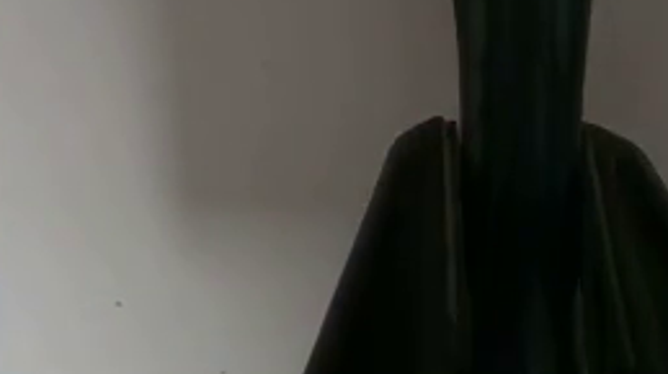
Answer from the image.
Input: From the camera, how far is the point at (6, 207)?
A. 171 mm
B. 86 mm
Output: A
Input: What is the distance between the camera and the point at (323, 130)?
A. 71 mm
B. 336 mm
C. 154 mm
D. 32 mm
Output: C
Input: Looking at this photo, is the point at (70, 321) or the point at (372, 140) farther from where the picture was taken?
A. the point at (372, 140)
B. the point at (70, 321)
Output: B
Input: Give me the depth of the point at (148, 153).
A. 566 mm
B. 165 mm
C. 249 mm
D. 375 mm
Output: B
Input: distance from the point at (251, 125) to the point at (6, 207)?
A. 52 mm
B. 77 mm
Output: A
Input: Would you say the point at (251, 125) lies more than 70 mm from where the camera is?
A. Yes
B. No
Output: A
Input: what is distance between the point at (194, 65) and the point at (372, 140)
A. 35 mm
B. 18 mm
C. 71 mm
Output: A
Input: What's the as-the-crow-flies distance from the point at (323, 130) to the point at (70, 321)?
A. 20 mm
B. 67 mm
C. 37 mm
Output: B
